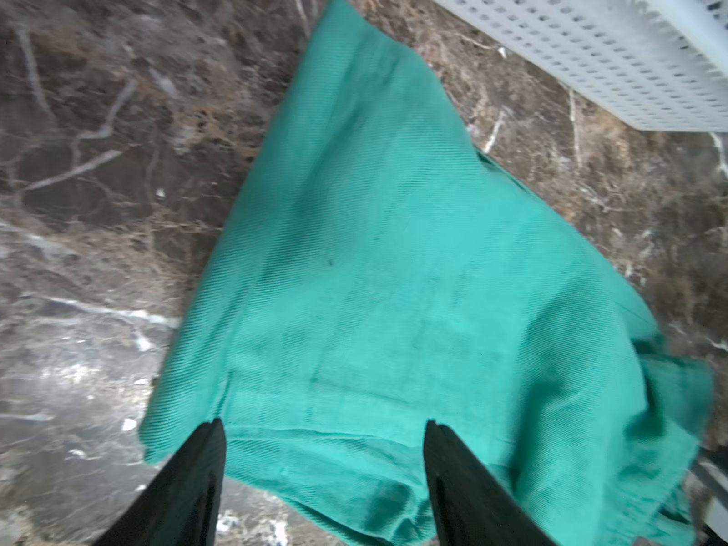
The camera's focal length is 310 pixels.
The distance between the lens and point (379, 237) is 167 mm.
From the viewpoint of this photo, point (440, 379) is 204 mm away.
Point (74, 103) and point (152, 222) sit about 61 mm from each other.
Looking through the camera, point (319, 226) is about 155 mm away.
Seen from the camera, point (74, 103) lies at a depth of 130 mm.
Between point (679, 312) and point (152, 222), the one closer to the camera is point (152, 222).
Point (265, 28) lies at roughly 166 mm from the camera.
